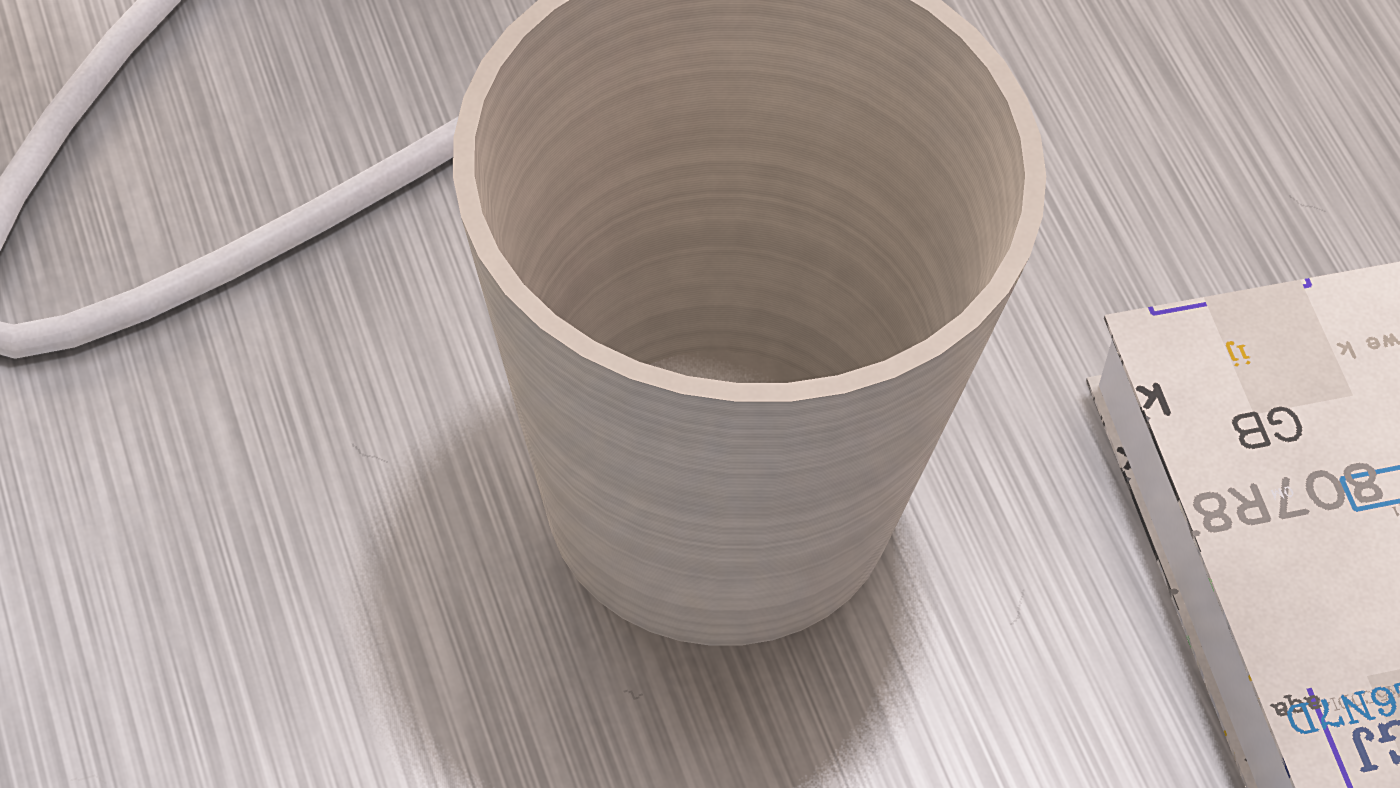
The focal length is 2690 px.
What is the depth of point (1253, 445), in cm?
44.0
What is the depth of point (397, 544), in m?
0.45
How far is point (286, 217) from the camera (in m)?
0.47
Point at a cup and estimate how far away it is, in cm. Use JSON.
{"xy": [740, 267], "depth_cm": 45.0}
